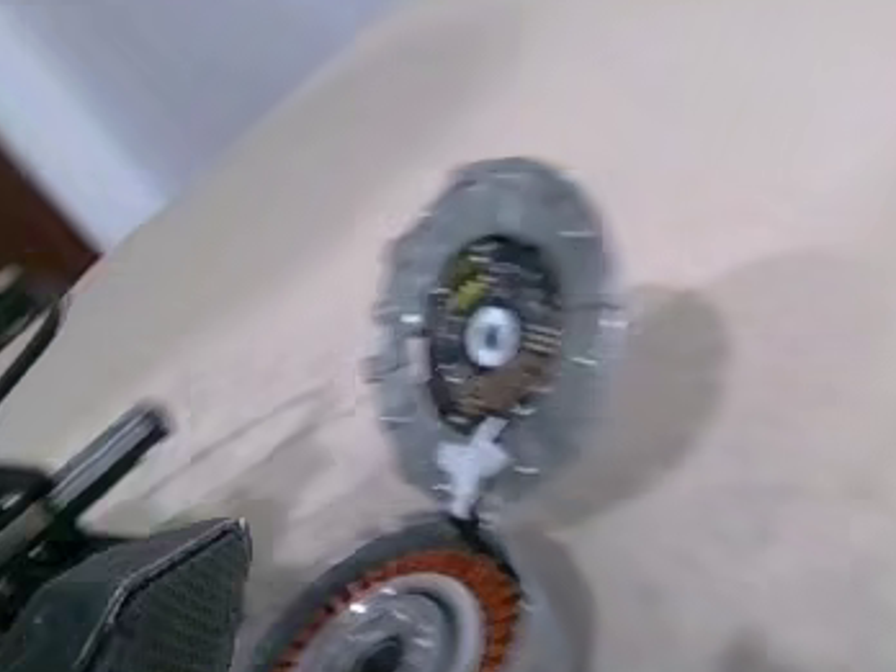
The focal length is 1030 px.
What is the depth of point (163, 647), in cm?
8.1
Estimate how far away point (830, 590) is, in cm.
22.5
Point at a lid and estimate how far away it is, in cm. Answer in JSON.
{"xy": [500, 310], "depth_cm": 26.9}
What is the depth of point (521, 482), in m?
0.254
